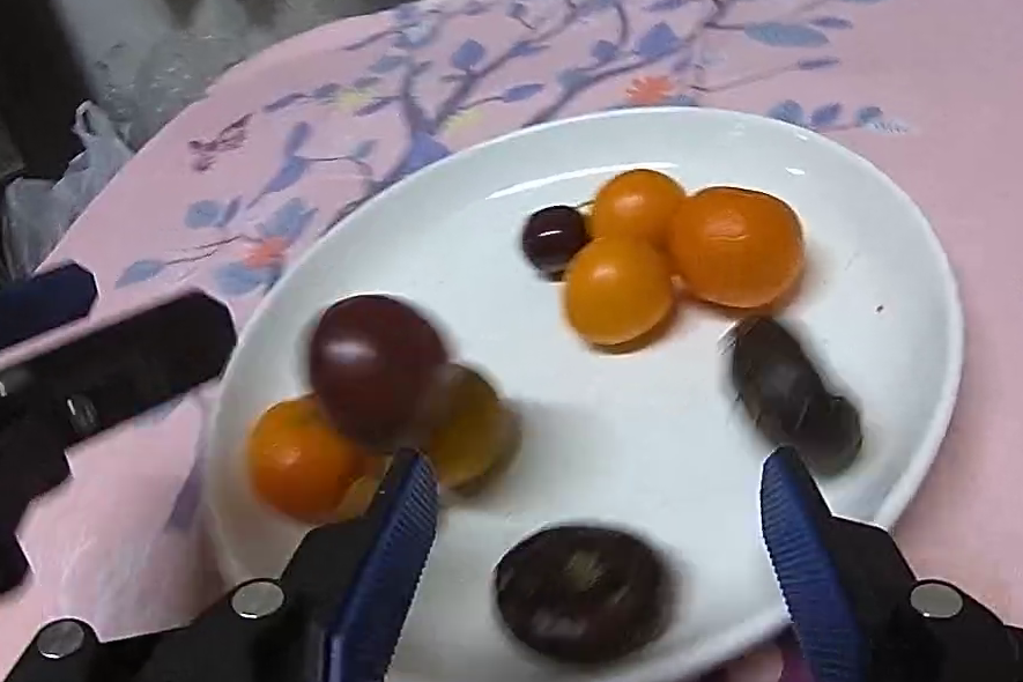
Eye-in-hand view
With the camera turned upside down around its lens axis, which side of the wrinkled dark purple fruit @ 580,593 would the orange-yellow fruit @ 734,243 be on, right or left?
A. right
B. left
B. left
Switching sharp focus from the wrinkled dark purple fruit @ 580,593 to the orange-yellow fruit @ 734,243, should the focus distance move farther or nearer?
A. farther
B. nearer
A. farther
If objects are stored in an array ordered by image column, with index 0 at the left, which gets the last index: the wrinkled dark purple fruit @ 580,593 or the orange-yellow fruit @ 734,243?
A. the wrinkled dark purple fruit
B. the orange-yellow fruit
B. the orange-yellow fruit
